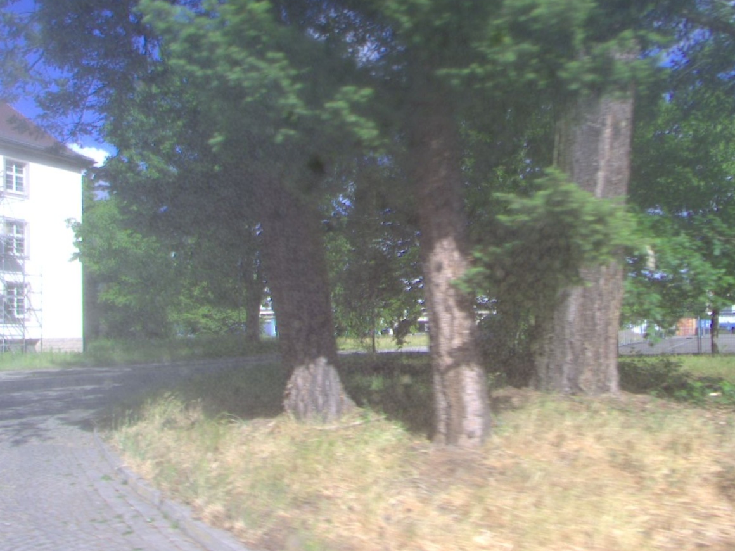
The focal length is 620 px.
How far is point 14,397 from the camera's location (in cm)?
1467

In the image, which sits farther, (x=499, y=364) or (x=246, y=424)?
(x=499, y=364)

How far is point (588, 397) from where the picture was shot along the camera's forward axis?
23.2 ft

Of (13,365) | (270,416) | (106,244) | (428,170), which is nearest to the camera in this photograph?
(428,170)

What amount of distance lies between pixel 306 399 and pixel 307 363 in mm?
381

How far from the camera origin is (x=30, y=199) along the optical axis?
38321 mm

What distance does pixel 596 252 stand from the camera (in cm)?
498

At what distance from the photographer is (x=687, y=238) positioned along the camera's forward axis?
8321 millimetres

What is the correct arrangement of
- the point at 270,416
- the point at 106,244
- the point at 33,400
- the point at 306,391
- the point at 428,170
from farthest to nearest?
1. the point at 106,244
2. the point at 33,400
3. the point at 270,416
4. the point at 306,391
5. the point at 428,170

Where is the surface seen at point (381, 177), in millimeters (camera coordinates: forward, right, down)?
(5568, 133, -834)

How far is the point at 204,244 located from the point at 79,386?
11018 millimetres

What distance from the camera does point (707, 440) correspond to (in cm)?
515

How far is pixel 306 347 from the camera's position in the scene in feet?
22.3

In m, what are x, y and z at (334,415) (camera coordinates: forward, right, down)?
(6.85, -0.37, 1.50)

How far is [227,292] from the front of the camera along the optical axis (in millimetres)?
38430

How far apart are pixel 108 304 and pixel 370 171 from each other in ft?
167

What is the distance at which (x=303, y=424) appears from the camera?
6613 mm

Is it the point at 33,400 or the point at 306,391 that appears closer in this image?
the point at 306,391

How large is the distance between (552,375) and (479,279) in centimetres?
242

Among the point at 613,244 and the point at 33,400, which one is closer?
the point at 613,244

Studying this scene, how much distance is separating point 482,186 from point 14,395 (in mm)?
11954

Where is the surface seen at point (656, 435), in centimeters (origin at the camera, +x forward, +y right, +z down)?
(558, 267, 142)

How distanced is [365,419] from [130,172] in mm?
4044
